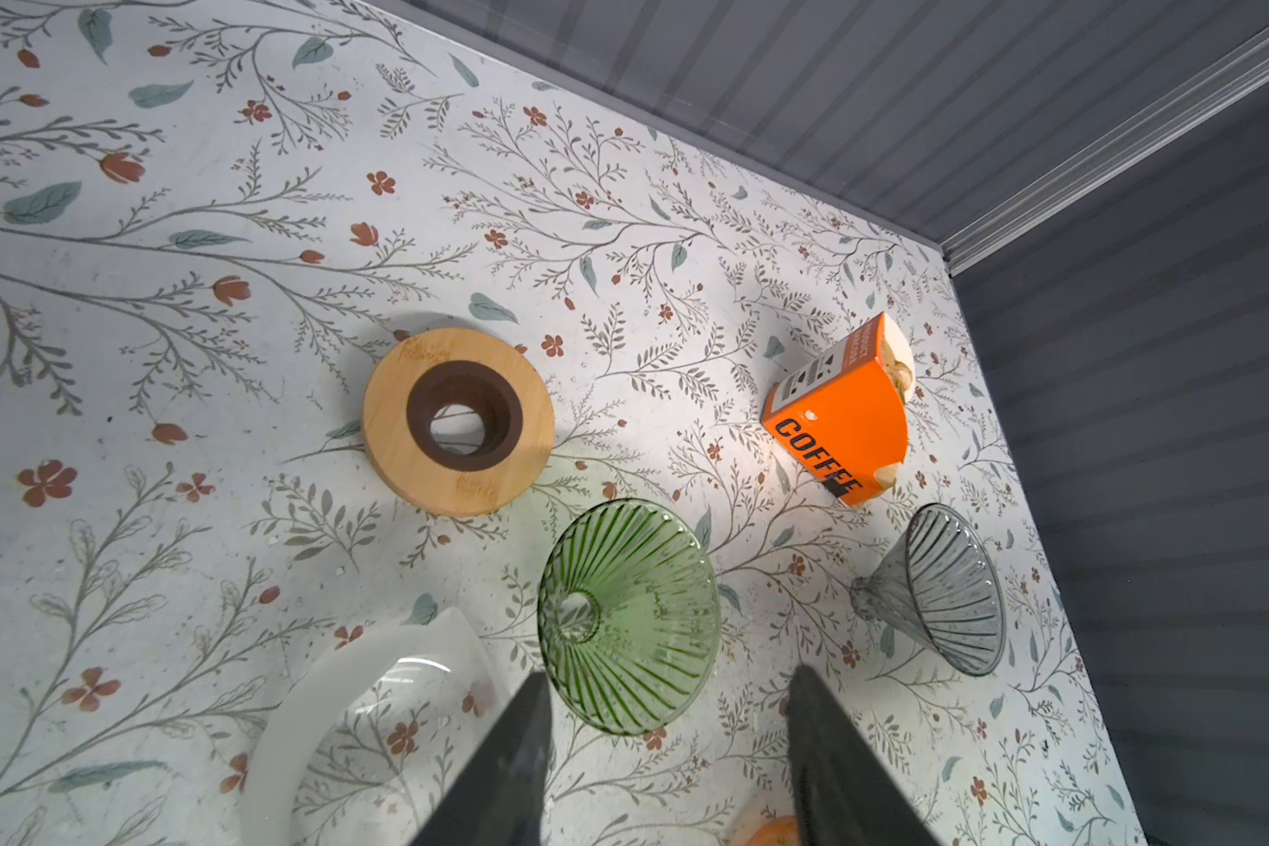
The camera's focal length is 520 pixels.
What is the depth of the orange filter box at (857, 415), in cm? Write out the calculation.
Real span ≈ 10.5 cm
Edge pixels: (818, 357), (897, 474)
Apparent span = √((897 − 818)² + (474 − 357)²) = 141 px
Depth = focal length × real span / apparent span = 520 × 10.5 / 141 = 38.7 cm
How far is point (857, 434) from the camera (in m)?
0.397
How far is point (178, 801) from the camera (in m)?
0.198
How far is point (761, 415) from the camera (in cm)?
44.1
